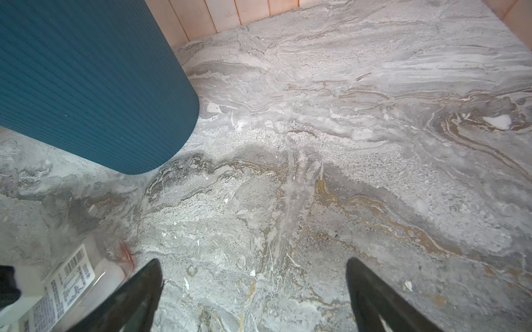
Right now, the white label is 23.8 cm from the gripper tips.
